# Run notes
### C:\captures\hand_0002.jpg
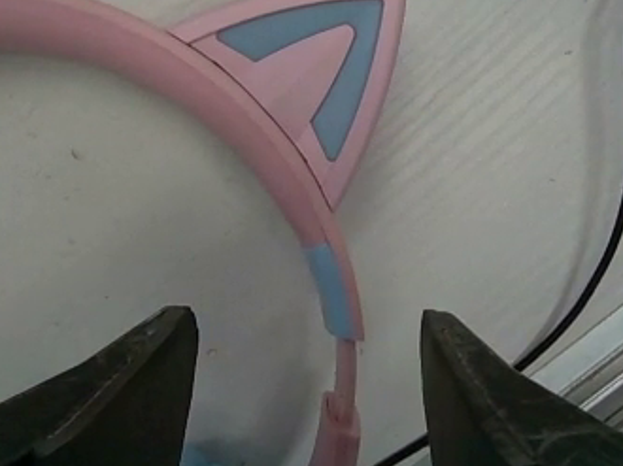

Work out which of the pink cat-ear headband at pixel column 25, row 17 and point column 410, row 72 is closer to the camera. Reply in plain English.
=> Between the pink cat-ear headband at pixel column 25, row 17 and point column 410, row 72, the one that comes first in depth is the pink cat-ear headband at pixel column 25, row 17.
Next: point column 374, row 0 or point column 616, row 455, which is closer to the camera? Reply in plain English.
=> Of point column 374, row 0 and point column 616, row 455, the camera is closer to point column 616, row 455.
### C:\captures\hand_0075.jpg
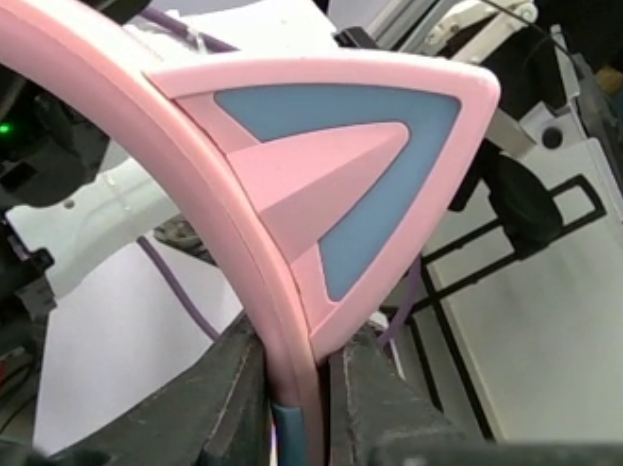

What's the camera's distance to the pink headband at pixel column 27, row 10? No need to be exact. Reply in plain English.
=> The distance from the camera to the pink headband at pixel column 27, row 10 is 97 millimeters.
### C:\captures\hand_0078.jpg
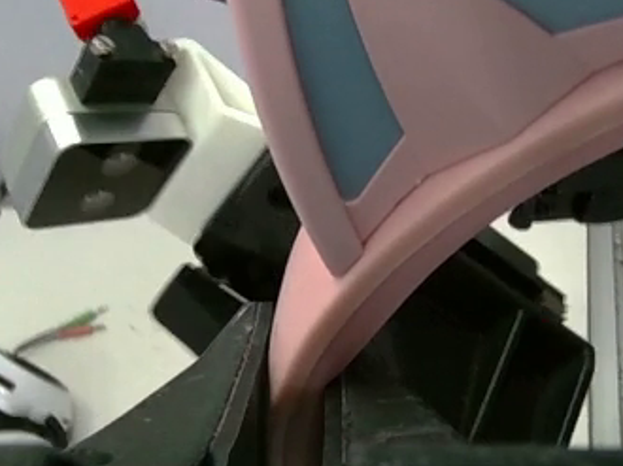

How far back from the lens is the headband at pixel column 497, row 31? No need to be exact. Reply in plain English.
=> The headband at pixel column 497, row 31 appears at a camera distance of 72 millimeters.
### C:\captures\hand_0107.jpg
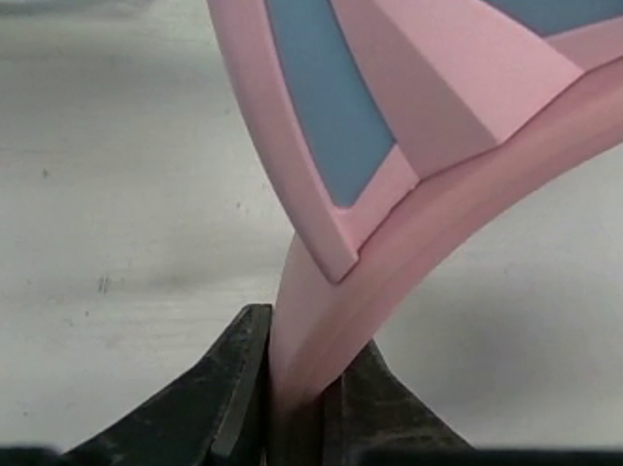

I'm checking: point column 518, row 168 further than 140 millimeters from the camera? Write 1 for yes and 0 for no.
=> 0
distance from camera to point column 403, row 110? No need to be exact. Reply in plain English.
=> Seen from the camera, point column 403, row 110 lies at a depth of 78 millimeters.
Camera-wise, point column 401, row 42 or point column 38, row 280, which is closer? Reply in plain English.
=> Checking point column 401, row 42 against point column 38, row 280, the one with less depth is point column 401, row 42.
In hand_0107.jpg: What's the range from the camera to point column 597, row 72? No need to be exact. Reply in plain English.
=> The distance from the camera to point column 597, row 72 is 74 millimeters.
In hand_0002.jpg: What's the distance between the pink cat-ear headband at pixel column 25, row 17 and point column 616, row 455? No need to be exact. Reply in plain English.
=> Straight-line distance, the pink cat-ear headband at pixel column 25, row 17 to point column 616, row 455: 144 millimeters.
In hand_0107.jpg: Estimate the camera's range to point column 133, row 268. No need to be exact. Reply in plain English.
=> The estimated depth of point column 133, row 268 from the camera is 277 millimeters.
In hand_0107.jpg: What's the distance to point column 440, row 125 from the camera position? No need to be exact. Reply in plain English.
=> Seen from the camera, point column 440, row 125 lies at a depth of 79 millimeters.
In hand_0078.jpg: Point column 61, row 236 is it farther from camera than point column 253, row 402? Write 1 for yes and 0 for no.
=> 1
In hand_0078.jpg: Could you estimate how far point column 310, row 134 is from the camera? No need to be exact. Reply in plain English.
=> The camera's distance to point column 310, row 134 comes out to 80 millimeters.
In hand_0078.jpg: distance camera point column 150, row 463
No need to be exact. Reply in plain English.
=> The depth of point column 150, row 463 is 74 millimeters.
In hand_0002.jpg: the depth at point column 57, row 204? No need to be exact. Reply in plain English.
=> In camera coordinates, point column 57, row 204 has a depth of 198 millimeters.
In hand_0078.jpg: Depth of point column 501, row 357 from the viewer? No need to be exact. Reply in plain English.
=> The photo places point column 501, row 357 at a depth of 184 millimeters.
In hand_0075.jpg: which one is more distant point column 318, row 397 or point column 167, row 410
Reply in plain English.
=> Out of point column 318, row 397 and point column 167, row 410, the one further from the camera is point column 318, row 397.
